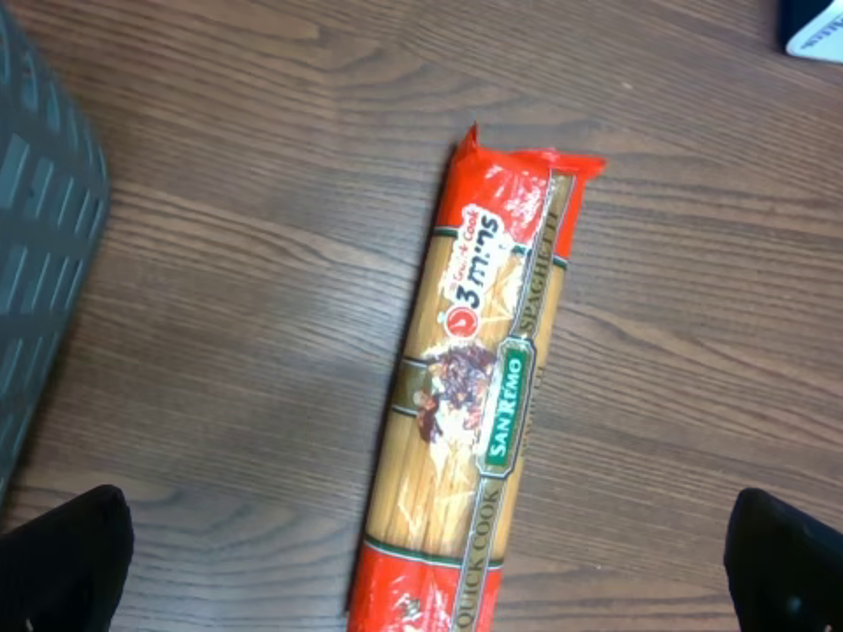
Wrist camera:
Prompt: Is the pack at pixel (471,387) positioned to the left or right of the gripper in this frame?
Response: I'm going with right.

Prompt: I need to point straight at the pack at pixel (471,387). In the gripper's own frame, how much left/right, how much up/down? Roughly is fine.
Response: Move 0.03 meters right and 0.10 meters down.

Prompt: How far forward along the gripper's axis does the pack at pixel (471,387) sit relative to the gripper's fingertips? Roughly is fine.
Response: 0.20 meters ahead.

